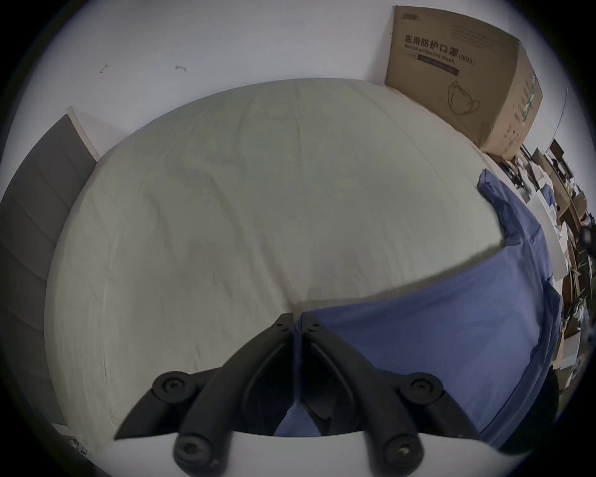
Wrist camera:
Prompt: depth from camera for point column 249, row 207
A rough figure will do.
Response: Roughly 18 centimeters.

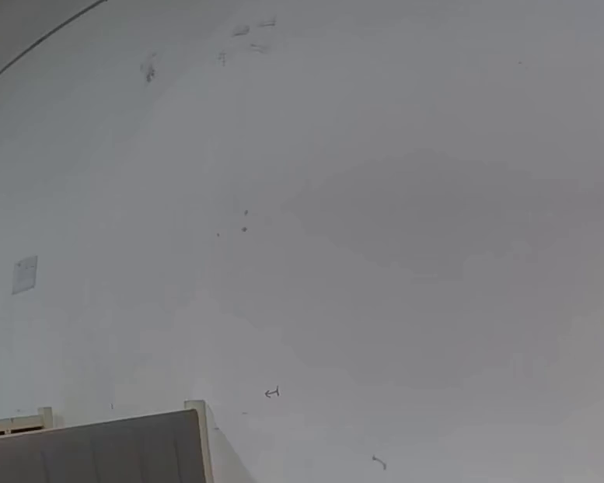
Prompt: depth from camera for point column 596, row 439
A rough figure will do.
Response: Roughly 93 centimeters.

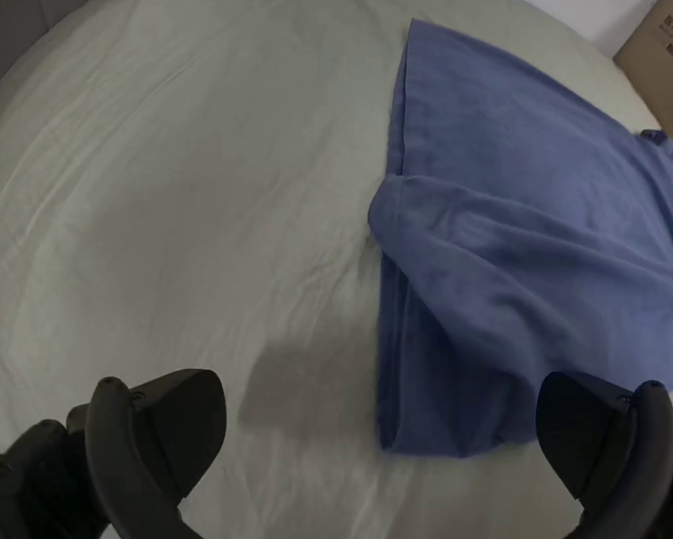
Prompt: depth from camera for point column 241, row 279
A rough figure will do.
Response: Roughly 13 centimeters.

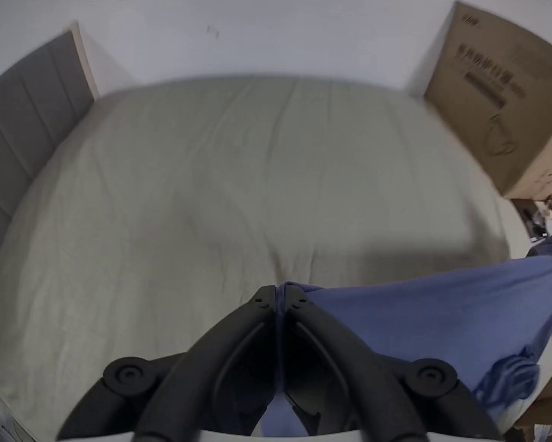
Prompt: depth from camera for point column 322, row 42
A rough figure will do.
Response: Roughly 58 centimeters.

